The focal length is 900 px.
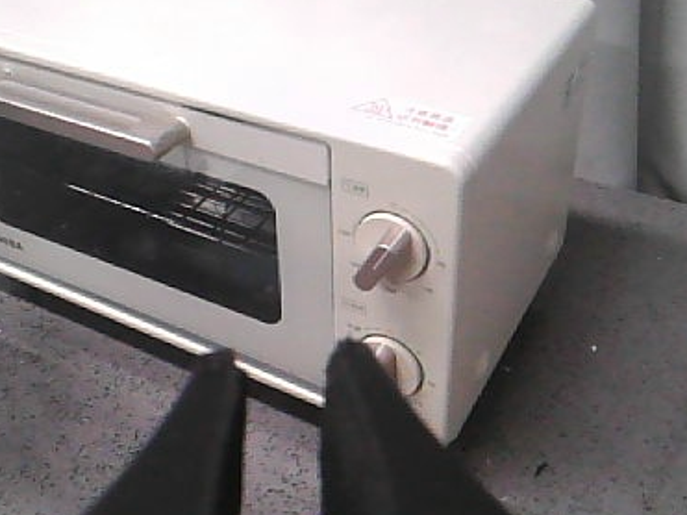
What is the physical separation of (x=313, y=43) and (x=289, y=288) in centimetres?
12.8

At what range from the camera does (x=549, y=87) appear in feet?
1.49

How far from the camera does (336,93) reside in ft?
1.38

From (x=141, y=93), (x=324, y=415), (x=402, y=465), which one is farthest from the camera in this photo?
(x=141, y=93)

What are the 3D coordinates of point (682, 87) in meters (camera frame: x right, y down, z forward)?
(0.254, -0.128, 0.689)

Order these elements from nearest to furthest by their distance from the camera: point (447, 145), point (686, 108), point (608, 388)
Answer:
point (447, 145), point (608, 388), point (686, 108)

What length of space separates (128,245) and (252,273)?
0.301ft

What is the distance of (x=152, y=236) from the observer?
51.5 centimetres

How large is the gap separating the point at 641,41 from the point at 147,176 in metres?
0.39

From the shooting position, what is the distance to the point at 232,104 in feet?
1.37

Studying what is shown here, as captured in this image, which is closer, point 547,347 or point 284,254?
point 284,254

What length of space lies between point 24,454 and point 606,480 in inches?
12.37

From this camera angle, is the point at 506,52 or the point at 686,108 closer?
the point at 506,52

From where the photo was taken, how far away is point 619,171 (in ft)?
2.37

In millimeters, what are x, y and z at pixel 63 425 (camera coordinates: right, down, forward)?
(-161, 96, 529)

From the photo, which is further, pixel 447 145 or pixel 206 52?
pixel 206 52

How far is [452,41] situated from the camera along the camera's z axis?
463 mm

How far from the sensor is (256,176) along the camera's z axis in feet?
1.45

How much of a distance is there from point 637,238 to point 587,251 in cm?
4.2

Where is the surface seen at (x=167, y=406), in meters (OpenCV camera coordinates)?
(-0.103, 0.087, 0.539)

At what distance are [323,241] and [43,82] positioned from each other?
0.17 metres

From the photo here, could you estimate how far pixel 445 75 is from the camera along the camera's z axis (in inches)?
17.01

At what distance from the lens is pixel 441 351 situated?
0.43 meters
